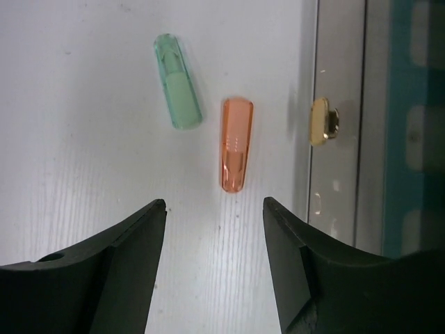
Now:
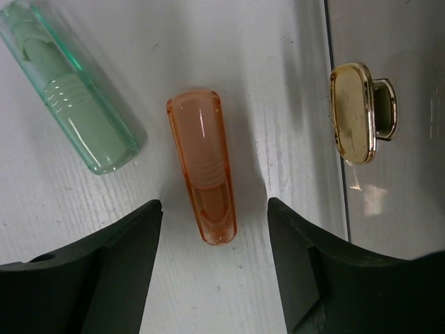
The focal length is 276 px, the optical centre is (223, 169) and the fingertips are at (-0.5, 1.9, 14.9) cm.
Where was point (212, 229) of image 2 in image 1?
[229, 179]
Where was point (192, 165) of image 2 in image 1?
[229, 138]
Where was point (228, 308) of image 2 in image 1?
[222, 245]
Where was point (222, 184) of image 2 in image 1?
[242, 154]
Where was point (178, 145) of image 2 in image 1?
[224, 124]
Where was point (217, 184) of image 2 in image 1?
[240, 153]
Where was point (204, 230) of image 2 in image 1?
[224, 179]
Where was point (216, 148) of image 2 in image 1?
[244, 133]
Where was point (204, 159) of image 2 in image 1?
[236, 136]
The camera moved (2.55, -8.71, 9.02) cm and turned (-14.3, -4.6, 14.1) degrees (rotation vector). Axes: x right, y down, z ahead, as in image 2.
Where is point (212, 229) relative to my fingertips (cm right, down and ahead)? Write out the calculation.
In image 1: (229, 179)
Lens distortion: small
Corrected for the turn = (229, 179) rotated by (14.3, 4.6, -14.1) degrees = (245, 105)
Parallax in y = 105 − 229 = -124 px
Pixels from centre = 105 − 169 = -64 px
Depth = (focal length × move down − pixels from centre × move ahead) / parallax = (276 × (-8.71) − (-64) × 9.02) / (-124) = (-2403.96 − (-577.28)) / (-124) = -1826.68 / (-124) = 14.7 cm
Right of the camera = (x − centre x) × depth / focal length = (212 − 223) × 14.7 / 276 = -0.6 cm
Down from the camera = (y − centre y) × depth / focal length = (229 − 169) × 14.7 / 276 = 3.2 cm
From the fingertips = (right, down, depth) − fingertips = (-0.6, 3.2, 14.7) − (-0.5, 1.9, 14.9) = (-0.1, 1.3, -0.2) cm
Would the fingertips close on that exact spot? yes
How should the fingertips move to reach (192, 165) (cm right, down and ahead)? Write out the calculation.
In image 1: (229, 138)
Lens distortion: small
Corrected for the turn = (229, 138) rotated by (14.3, 4.6, -14.1) degrees = (235, 62)
Parallax in y = 62 − 165 = -103 px
Pixels from centre = 62 − 169 = -107 px
Depth = (focal length × move down − pixels from centre × move ahead) / parallax = (276 × (-8.71) − (-107) × 9.02) / (-103) = (-2403.96 − (-965.14)) / (-103) = -1438.82 / (-103) = 14.0 cm
Right of the camera = (x − centre x) × depth / focal length = (192 − 223) × 14.0 / 276 = -1.6 cm
Down from the camera = (y − centre y) × depth / focal length = (165 − 169) × 14.0 / 276 = -0.2 cm
From the fingertips = (right, down, depth) − fingertips = (-1.6, -0.2, 14.0) − (-0.5, 1.9, 14.9) = (-1.1, -2.1, -0.9) cm
Would the fingertips close on that exact spot? no
